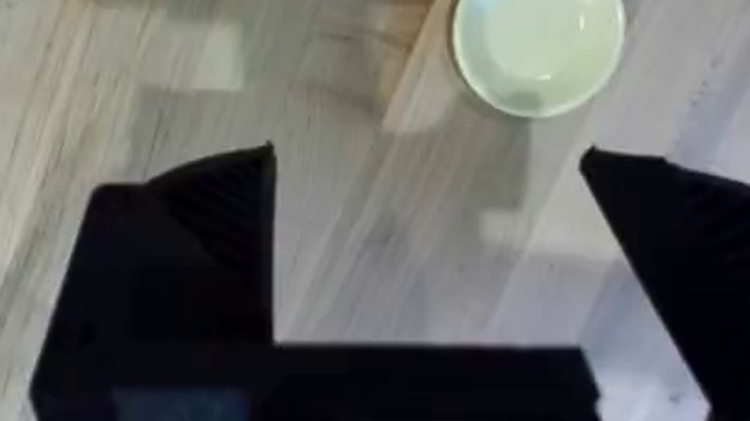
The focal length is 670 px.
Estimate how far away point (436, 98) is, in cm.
31.9
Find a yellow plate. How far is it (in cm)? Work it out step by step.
Pixel: (538, 26)
Edge pixels: (449, 29), (625, 29)
Size in the image = 625 - 449 = 176 px
Actual size ≈ 8.1 cm
Depth = focal length · actual size / size in the image = 670 · 8.1 / 176 = 30.8 cm
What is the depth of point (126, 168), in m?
0.32
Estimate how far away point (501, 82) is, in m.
0.31
